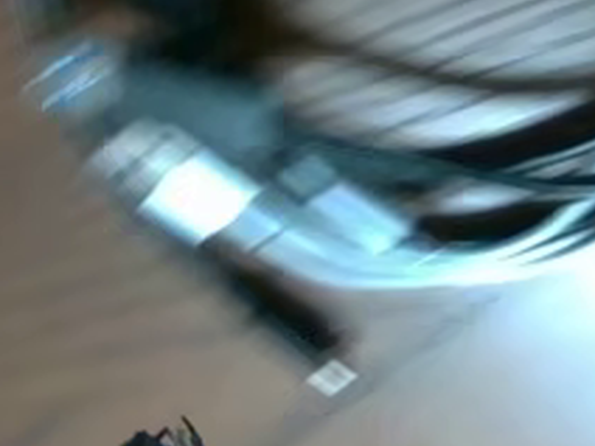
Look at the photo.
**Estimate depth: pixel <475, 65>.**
6.2 inches

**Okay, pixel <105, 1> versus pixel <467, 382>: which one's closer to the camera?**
pixel <105, 1>

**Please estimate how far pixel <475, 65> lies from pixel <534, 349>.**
2.6 inches

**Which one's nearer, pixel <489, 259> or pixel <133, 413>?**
pixel <489, 259>

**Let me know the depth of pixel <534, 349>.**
7.4 inches

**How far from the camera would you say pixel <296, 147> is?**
6.7 inches

